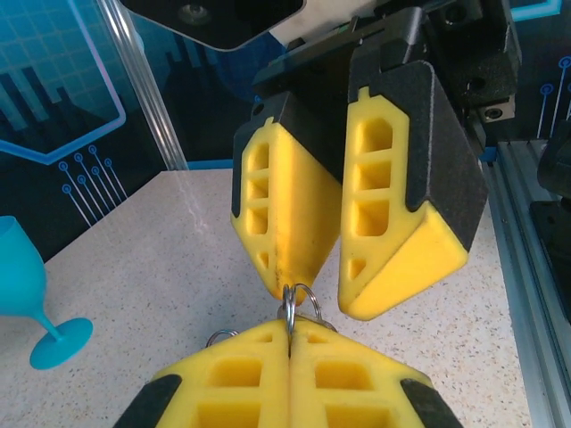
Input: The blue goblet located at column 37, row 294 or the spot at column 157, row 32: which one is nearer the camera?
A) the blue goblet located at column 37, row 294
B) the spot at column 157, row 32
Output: A
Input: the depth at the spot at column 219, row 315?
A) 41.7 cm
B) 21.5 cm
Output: A
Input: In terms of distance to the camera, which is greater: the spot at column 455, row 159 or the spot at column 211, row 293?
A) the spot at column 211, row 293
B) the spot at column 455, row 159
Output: A
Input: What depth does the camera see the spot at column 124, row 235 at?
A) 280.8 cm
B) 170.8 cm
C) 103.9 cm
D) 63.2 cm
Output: D
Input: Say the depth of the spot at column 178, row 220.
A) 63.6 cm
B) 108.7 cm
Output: A
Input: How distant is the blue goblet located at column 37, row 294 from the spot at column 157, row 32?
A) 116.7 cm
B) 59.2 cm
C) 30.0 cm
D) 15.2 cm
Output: B
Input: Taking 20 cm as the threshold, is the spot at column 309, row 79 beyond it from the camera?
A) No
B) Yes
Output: A
